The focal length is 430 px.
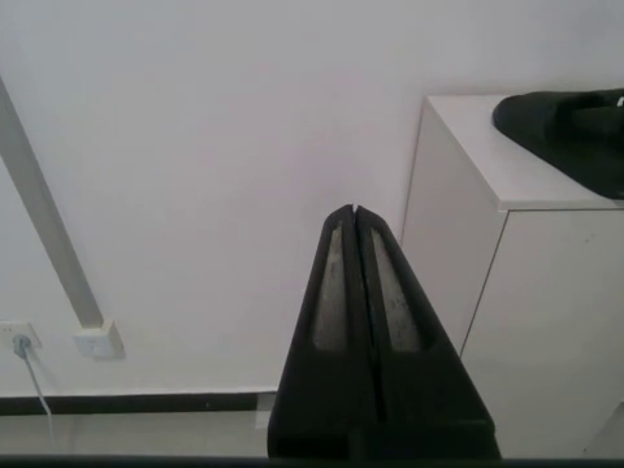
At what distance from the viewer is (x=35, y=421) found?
92.2cm

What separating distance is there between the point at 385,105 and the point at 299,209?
20.1cm

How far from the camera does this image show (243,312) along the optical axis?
0.781m

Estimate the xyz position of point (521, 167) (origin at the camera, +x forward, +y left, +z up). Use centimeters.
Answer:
(37.9, -19.1, 6.1)

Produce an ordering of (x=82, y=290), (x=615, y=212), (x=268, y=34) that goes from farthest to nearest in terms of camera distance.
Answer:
(x=82, y=290)
(x=268, y=34)
(x=615, y=212)

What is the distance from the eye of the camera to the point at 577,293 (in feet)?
1.297

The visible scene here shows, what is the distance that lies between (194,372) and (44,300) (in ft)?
1.025

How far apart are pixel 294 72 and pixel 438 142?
205mm

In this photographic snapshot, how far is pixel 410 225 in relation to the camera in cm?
63.2

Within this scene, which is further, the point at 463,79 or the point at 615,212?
the point at 463,79

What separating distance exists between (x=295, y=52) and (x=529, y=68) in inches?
12.23

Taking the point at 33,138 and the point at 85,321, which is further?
the point at 85,321

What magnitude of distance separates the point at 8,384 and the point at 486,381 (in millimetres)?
942

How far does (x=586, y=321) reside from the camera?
0.424 m

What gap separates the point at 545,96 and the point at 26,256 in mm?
769

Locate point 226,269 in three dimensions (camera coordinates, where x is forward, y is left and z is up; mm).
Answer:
(720, 145, -61)

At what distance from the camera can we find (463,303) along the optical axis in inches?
16.84

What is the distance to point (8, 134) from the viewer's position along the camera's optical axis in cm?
56.3

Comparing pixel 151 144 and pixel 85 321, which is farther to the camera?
pixel 85 321

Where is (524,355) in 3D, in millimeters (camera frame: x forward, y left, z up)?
(450, -231, -132)

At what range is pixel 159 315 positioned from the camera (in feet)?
2.549

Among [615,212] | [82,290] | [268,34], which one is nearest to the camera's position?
[615,212]

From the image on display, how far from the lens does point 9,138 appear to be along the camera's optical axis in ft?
1.855
